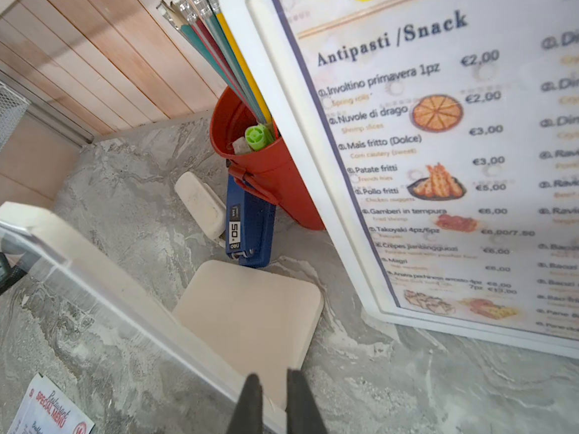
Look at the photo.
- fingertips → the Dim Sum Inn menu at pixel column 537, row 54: 5 inches
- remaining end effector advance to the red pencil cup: 6 inches
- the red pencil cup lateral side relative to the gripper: left
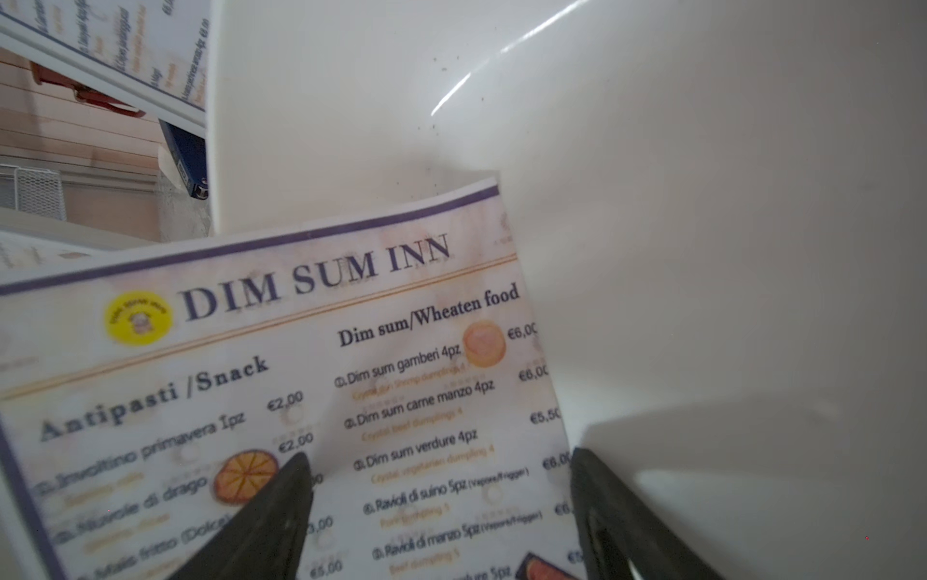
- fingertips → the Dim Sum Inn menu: 2 inches
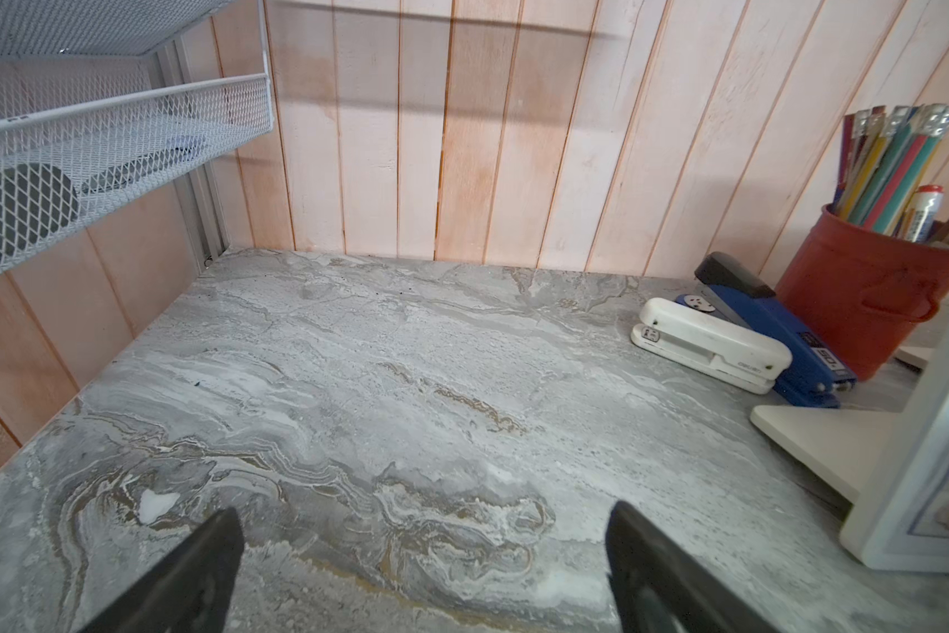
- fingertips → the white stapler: 13 inches
